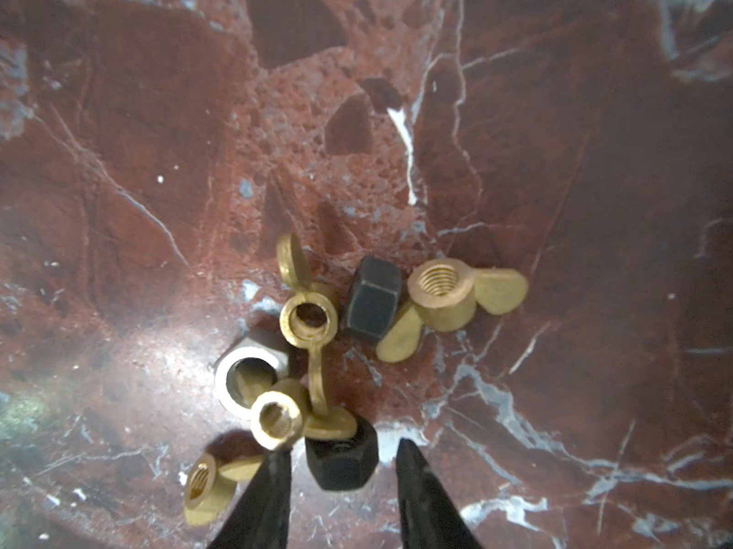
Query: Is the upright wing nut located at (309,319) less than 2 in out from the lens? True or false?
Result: False
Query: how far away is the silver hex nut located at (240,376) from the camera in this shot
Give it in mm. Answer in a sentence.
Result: In this image, the depth of the silver hex nut located at (240,376) is roughly 93 mm.
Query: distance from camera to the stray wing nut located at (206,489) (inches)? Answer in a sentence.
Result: Along the camera's viewing axis, the stray wing nut located at (206,489) is 3.8 in out.
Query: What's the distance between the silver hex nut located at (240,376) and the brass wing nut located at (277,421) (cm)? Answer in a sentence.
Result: The brass wing nut located at (277,421) lies at a distance from the silver hex nut located at (240,376) of about 1.8 cm.
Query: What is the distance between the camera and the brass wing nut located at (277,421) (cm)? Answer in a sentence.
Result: Along the camera's viewing axis, the brass wing nut located at (277,421) is 8.6 cm out.
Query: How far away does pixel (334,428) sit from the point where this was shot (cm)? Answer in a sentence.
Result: From where the picture was taken, pixel (334,428) is about 8.7 cm away.
